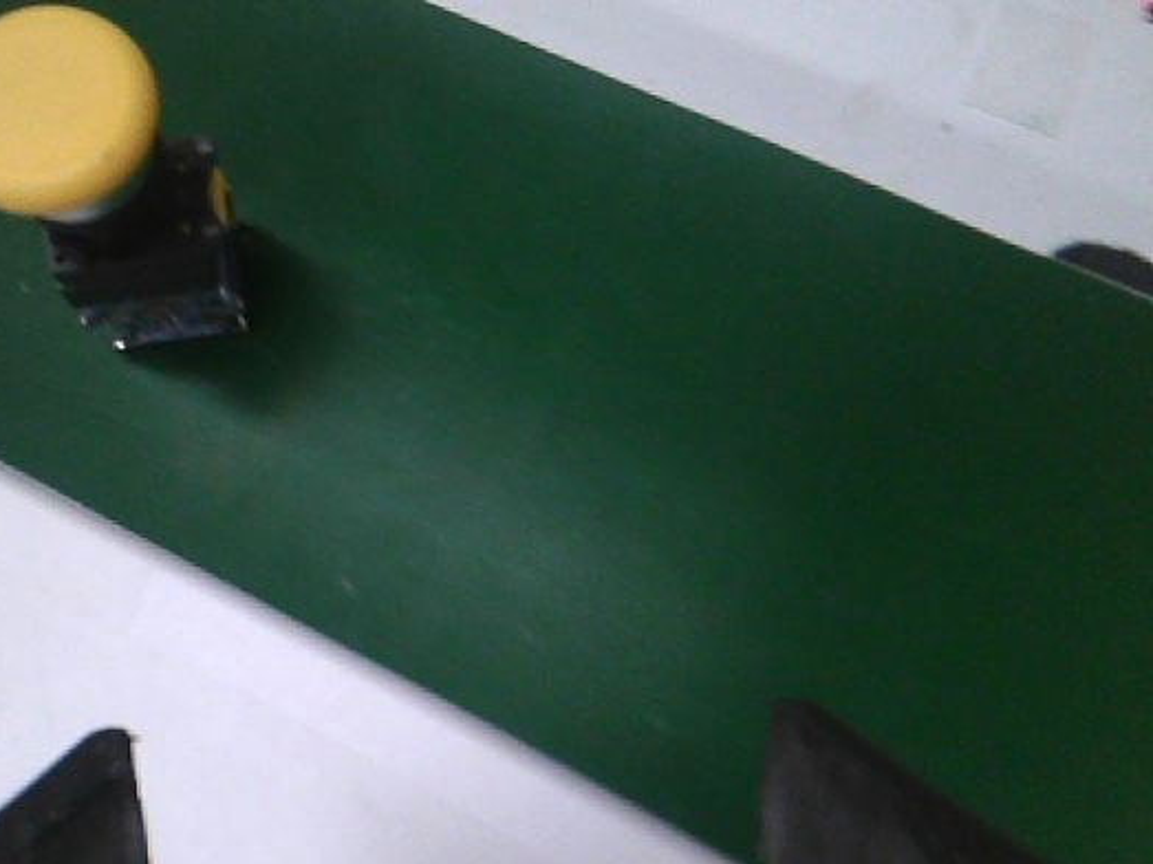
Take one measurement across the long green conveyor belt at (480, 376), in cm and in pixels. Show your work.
Actual span ≈ 14.9 cm
Opposite edges: (366, 653), (603, 81)
Span in pixels = √((603 − 366)² + (653 − 81)²) = 619 px
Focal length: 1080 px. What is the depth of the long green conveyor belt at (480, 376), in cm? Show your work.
Distance = focal length × actual span / span in pixels = 1080 × 14.9 / 619 = 26.0 cm
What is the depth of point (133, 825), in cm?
10.7
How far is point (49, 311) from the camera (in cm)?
26.1
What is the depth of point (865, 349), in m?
0.25
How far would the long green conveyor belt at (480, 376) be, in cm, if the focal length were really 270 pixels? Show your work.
Distance = focal length × actual span / span in pixels = 270 × 14.9 / 619 = 6.5 cm
